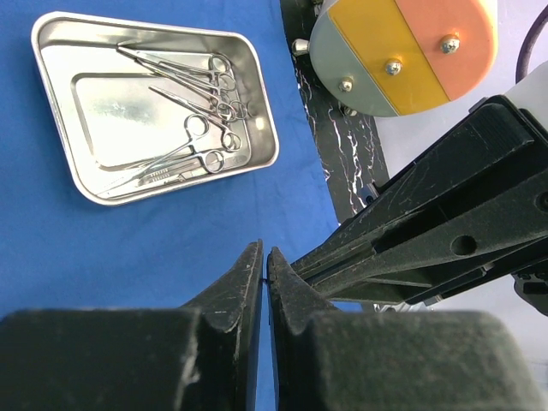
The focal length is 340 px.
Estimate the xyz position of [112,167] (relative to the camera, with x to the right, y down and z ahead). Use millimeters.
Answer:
(-150, -39, 323)

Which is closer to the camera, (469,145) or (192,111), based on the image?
(469,145)

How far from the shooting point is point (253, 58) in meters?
0.409

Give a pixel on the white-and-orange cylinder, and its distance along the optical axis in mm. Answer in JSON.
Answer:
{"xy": [402, 50], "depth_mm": 446}

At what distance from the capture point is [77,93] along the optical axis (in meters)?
0.306

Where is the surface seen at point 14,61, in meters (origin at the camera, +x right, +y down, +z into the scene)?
(-0.209, -0.121, 0.275)

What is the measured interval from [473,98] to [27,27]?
0.671 meters

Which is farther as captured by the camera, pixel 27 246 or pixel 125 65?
pixel 125 65

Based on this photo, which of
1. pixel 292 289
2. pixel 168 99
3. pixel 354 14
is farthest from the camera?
pixel 354 14

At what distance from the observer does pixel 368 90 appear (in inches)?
20.65

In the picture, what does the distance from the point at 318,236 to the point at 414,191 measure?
0.377 metres

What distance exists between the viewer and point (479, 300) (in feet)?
2.491

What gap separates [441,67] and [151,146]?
392mm

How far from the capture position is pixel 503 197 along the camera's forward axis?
13.3cm

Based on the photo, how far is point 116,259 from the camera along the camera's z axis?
1.043ft

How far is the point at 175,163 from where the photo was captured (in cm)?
36.9

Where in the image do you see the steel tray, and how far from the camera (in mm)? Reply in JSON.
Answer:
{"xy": [111, 112], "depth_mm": 326}

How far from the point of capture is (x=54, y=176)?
28.8 cm

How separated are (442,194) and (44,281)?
0.300 metres
